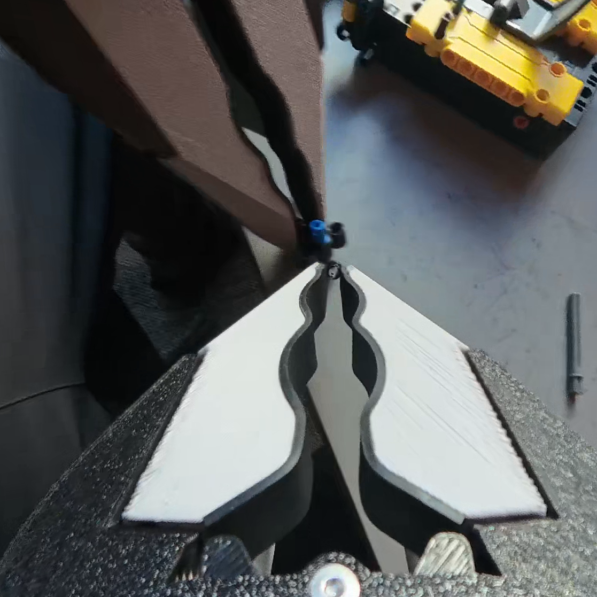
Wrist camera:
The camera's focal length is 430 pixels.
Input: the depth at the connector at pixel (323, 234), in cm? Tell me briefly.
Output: Maybe 16.2 centimetres.
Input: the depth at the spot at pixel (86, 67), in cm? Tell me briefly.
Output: Maybe 11.0 centimetres.
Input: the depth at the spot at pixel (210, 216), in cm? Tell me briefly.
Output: Maybe 75.5 centimetres.
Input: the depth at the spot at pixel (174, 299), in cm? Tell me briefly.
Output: Maybe 84.7 centimetres.
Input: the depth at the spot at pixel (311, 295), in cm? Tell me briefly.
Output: Maybe 12.3 centimetres.
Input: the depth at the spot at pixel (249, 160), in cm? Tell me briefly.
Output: Maybe 14.0 centimetres.
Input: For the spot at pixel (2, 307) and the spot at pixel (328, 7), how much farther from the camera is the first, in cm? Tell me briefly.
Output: Depth difference is 4.9 centimetres.
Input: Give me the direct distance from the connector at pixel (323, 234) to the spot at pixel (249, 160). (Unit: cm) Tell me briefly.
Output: They're about 3.8 centimetres apart.
